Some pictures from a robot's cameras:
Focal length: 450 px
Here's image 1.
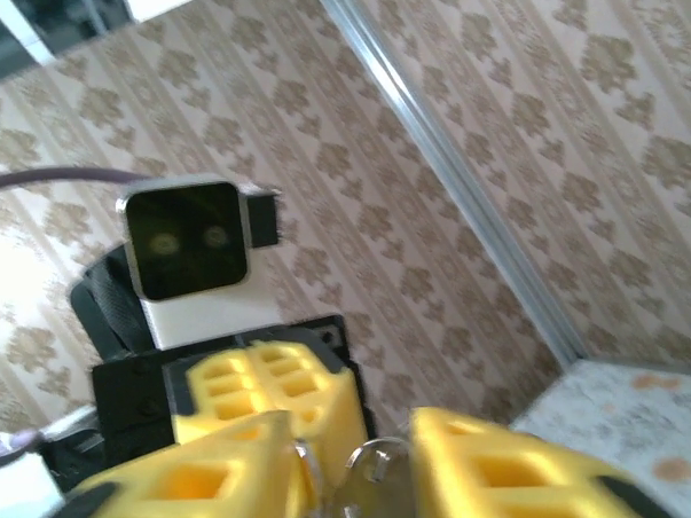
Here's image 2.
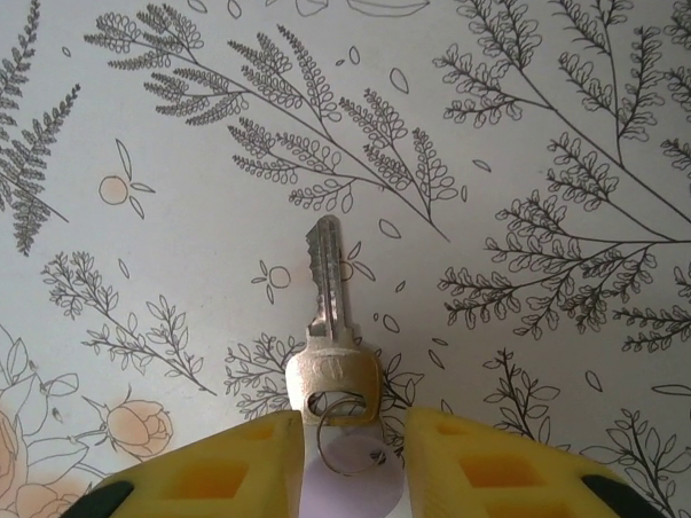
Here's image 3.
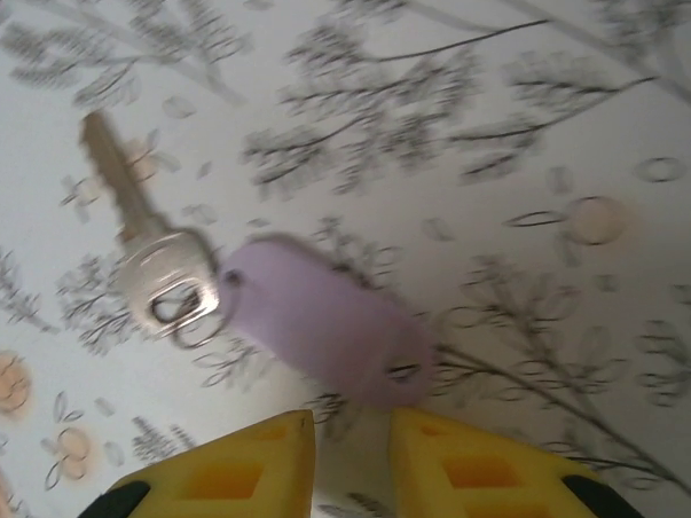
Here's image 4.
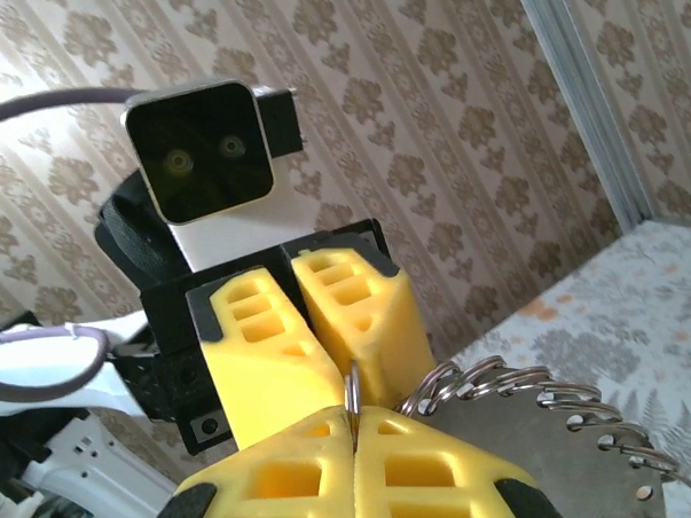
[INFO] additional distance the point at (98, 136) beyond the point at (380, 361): 53.5 cm.
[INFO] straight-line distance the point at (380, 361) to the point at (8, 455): 42.3 cm.
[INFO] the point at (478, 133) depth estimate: 73.7 cm.
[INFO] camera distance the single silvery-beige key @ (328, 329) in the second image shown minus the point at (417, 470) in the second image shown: 3.5 cm.
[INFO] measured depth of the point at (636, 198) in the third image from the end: 10.4 cm.
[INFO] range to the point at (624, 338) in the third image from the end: 10.5 cm.
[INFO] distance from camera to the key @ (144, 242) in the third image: 10.2 cm.
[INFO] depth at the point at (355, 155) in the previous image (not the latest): 8.9 cm.
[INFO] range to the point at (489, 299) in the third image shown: 8.7 cm.
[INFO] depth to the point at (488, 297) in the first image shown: 85.5 cm.
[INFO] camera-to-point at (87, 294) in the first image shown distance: 23.7 cm.
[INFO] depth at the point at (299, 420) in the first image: 11.1 cm.
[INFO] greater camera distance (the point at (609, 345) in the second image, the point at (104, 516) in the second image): The point at (609, 345) in the second image.
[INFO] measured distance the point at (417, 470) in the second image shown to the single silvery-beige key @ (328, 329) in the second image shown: 4.3 cm.
